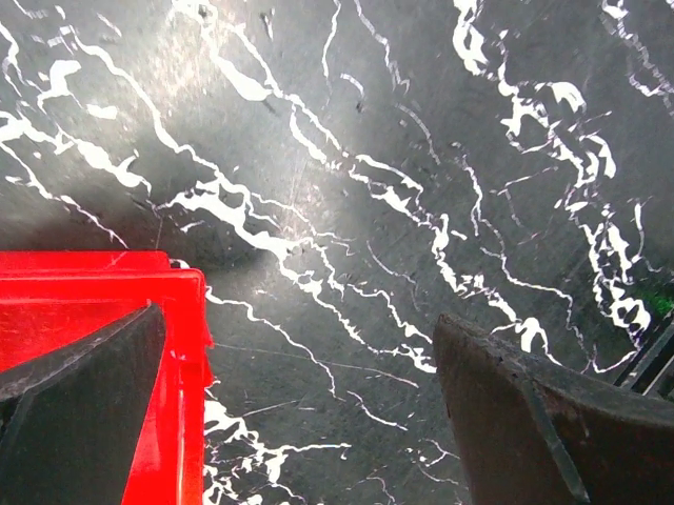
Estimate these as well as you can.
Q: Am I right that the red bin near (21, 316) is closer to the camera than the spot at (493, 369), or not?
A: nope
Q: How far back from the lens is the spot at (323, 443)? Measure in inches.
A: It's about 10.7 in away.
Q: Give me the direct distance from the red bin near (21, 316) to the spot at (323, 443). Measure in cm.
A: ~17.7 cm
